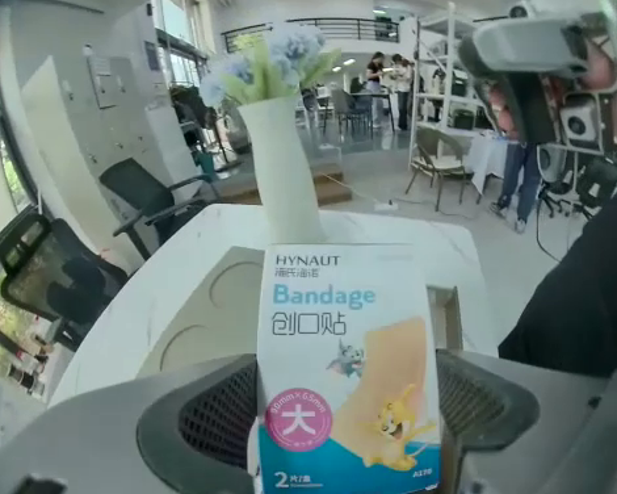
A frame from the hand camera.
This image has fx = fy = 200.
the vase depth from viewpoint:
0.30 m.
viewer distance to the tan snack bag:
No tan snack bag in view.
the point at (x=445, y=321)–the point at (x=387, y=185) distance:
2.24 m.
